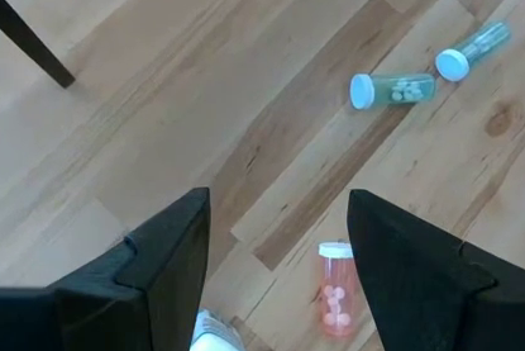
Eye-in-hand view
between the white bottle at [214, 338] and the white cap at [450, 60], the one farther from the fingertips is the white cap.
Compared with the jaws, the pink bottle at [338, 287] is further to the right in the image.
The vertical direction in the picture that takes the pink bottle at [338, 287] to the white cap at [450, 60] is up.
